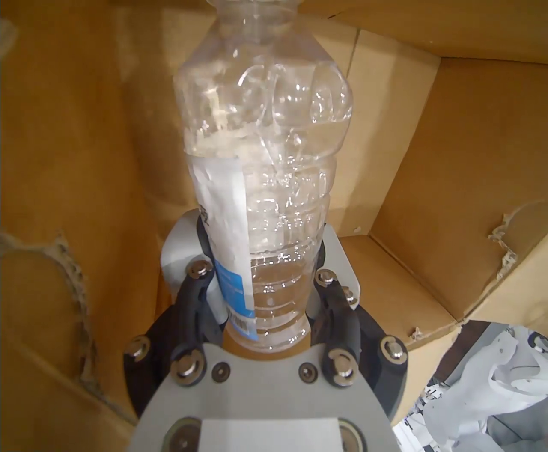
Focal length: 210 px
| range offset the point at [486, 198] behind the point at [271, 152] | 10.7 cm |
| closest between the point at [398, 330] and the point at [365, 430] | the point at [365, 430] |
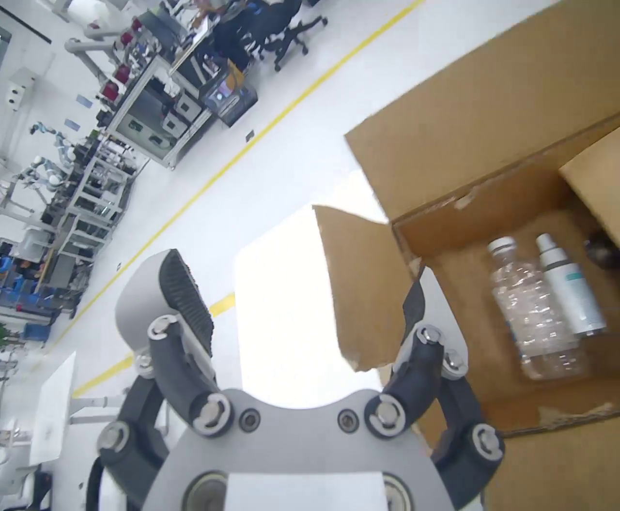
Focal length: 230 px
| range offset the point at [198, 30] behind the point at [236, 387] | 93.7 cm |
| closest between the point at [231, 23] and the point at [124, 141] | the point at [231, 23] |
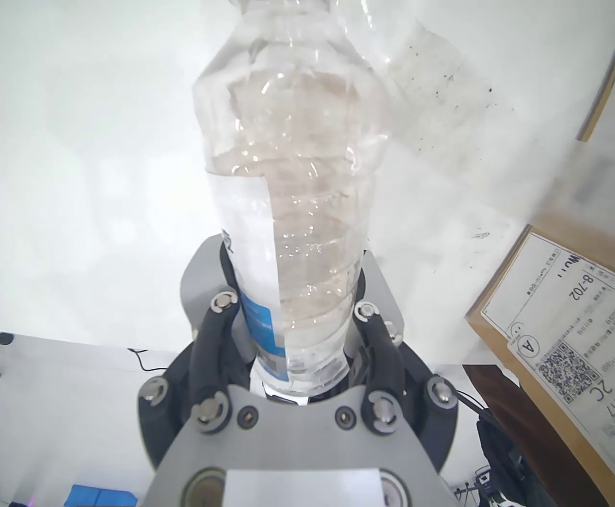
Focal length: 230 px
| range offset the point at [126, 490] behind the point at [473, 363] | 144.5 cm |
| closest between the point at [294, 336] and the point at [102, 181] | the point at [294, 336] |
